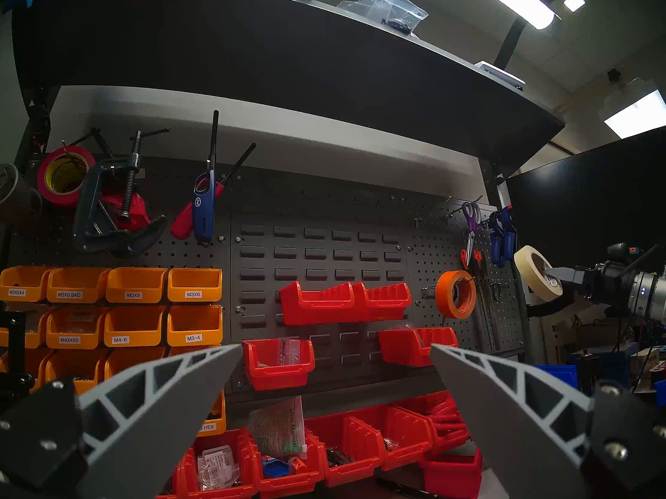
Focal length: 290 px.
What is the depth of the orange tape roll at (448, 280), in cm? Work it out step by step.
Real size ≈ 11.2 cm
Opposite edges: (455, 271), (455, 318)
Size in pixels = 318 − 271 = 47 px
Depth = focal length × real size / size in pixels = 290 × 11.2 / 47 = 69.1 cm
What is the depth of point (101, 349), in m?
0.45
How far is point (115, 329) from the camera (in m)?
0.47
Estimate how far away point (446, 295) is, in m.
0.67
